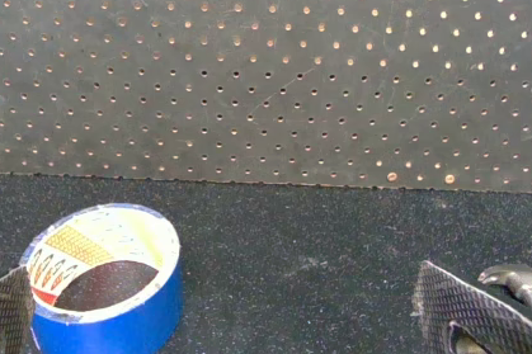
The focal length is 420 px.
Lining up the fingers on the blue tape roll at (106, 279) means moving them 8.3 cm to the left and 14.2 cm down.
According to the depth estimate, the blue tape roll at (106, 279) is 28.2 cm from the camera.
